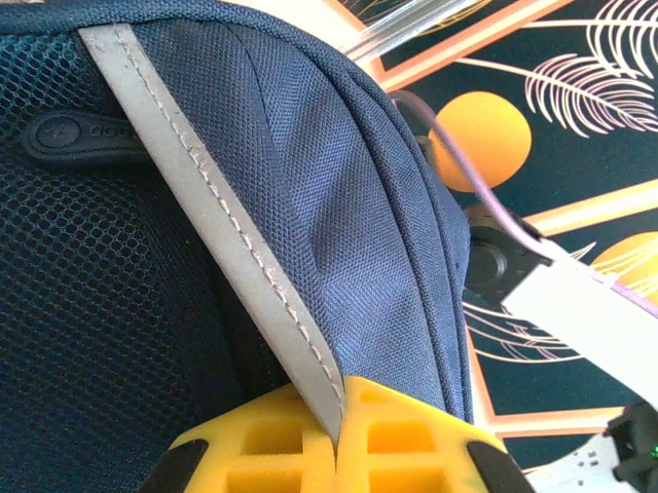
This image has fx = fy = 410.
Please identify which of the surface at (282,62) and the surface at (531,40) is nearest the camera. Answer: the surface at (282,62)
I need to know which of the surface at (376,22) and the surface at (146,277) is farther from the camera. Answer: the surface at (376,22)
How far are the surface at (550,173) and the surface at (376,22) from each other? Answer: 41.7 centimetres
